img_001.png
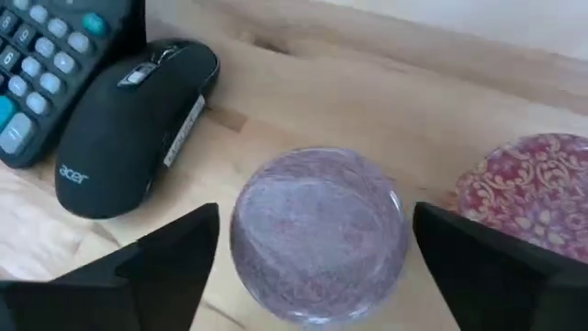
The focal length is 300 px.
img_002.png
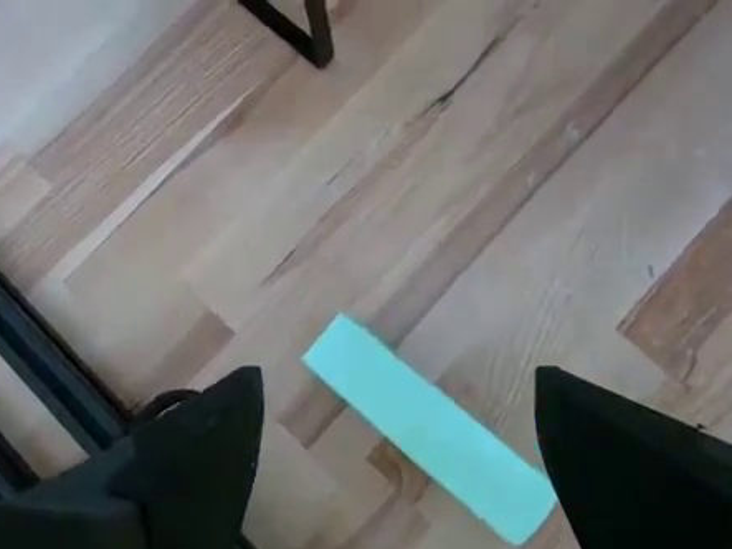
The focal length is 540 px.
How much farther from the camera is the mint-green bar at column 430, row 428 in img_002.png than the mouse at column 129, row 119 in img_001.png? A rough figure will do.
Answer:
5 cm
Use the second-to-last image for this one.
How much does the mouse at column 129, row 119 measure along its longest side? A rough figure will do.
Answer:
Approximately 11 cm
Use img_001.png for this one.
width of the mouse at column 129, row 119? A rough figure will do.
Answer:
Approximately 6 cm
